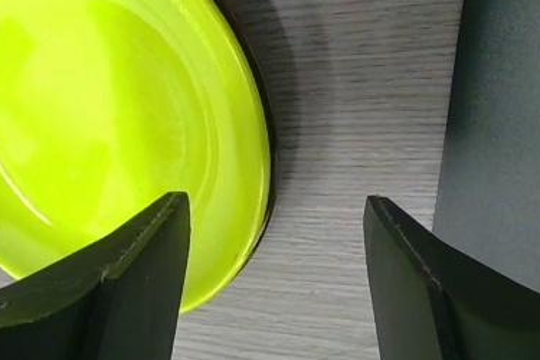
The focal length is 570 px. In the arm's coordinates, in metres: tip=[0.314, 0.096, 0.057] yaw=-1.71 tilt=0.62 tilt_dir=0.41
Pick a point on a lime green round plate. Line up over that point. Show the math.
Lime green round plate: at (66, 81)
Going straight down, the gripper lands at: (321, 150)
Error right in the picture ~ -0.092 m
Error up in the picture ~ 0.017 m
Picture right, in the arm's axes = (cos(yaw), sin(yaw)) = (cos(-1.71), sin(-1.71)) = (-0.139, -0.990)
Picture up, in the arm's axes = (-sin(yaw), cos(yaw)) = (0.990, -0.139)
Move = error right * picture right + error up * picture up = -0.092 * (-0.139, -0.990) + 0.017 * (0.990, -0.139) = (0.030, 0.089) m
New position = tip + move = (0.314, 0.096) + (0.030, 0.089) = (0.344, 0.185) m
Distance to move = sqrt(0.030**2 + 0.089**2) = 0.094 m
Lined up before moving (within 0.02 m)? 0.094 >= 0.02, so no
